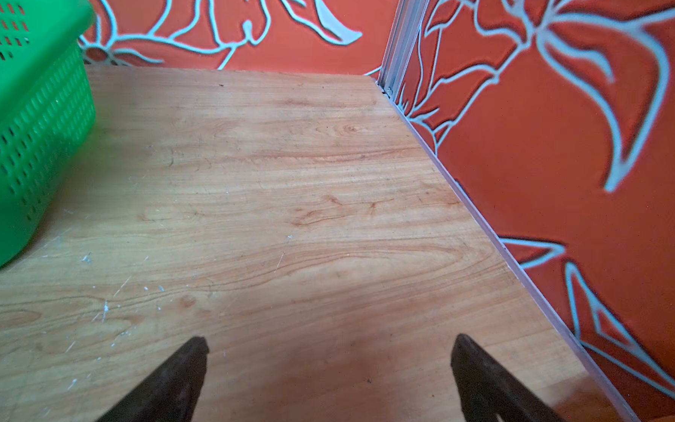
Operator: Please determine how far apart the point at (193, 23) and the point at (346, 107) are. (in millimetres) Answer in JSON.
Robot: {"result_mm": 258}
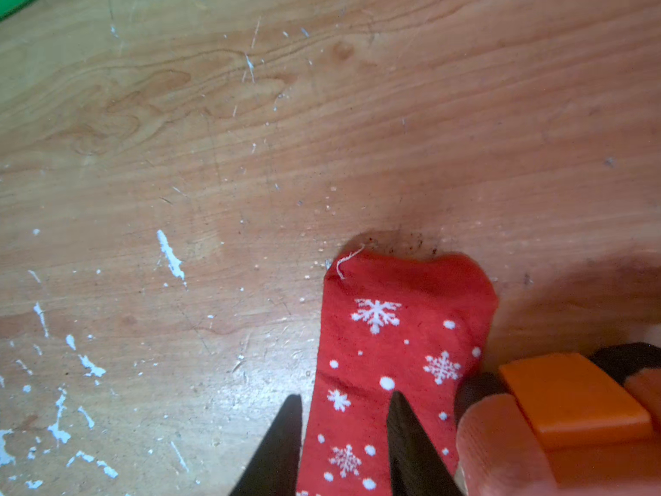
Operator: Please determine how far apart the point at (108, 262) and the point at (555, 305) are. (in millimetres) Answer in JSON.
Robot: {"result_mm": 237}
